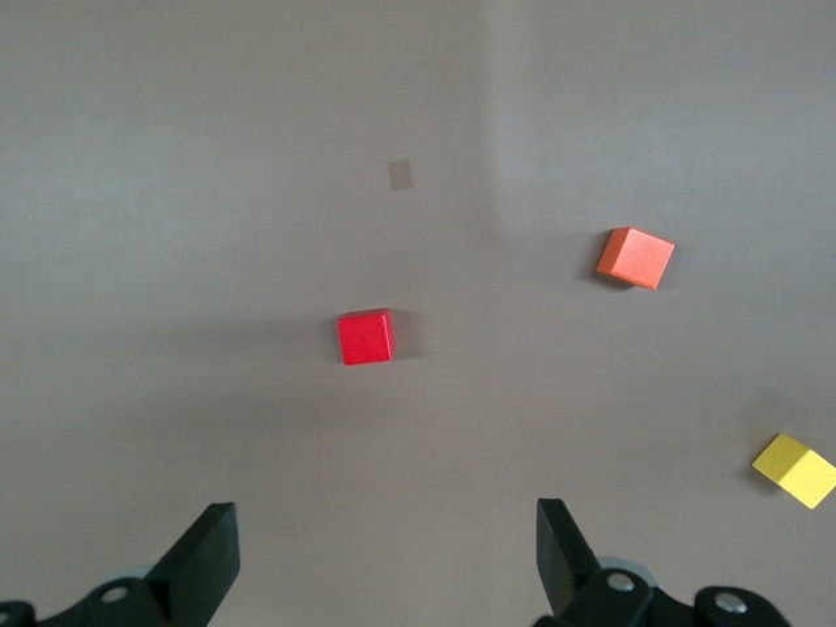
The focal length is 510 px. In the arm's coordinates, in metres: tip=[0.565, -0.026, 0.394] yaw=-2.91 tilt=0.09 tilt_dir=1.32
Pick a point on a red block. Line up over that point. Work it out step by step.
Red block: at (367, 336)
Spot straight below the gripper: (427, 316)
Error right in the picture ≈ -0.059 m
Error up in the picture ≈ -0.013 m
Picture right, in the arm's axes = (cos(yaw), sin(yaw)) = (cos(-2.91), sin(-2.91)) = (-0.973, -0.230)
Picture up, in the arm's axes = (-sin(yaw), cos(yaw)) = (0.230, -0.973)
Move = error right × picture right + error up × picture up = -0.059 × (-0.973, -0.230) + (-0.013) × (0.230, -0.973) = (0.054, 0.026) m
Target = tip + move = (0.565, -0.026) + (0.054, 0.026) = (0.619, 0.000) m
Length of the move = √(0.054² + 0.026²) = 0.060 m
Lined up to begin with (within 0.02 m)? 0.060 ≥ 0.02, so no
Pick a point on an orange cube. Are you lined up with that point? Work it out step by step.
Orange cube: at (636, 255)
Spot straight below the gripper: (427, 316)
Error right in the picture ≈ 0.208 m
Error up in the picture ≈ 0.065 m
Picture right, in the arm's axes = (cos(yaw), sin(yaw)) = (cos(-2.91), sin(-2.91)) = (-0.973, -0.230)
Picture up, in the arm's axes = (-sin(yaw), cos(yaw)) = (0.230, -0.973)
Move = error right × picture right + error up × picture up = 0.208 × (-0.973, -0.230) + 0.065 × (0.230, -0.973) = (-0.187, -0.111) m
Target = tip + move = (0.565, -0.026) + (-0.187, -0.111) = (0.378, -0.137) m
Length of the move = √((-0.187)² + (-0.111)²) = 0.217 m
Lined up (within 0.02 m)? 0.217 ≥ 0.02, so no
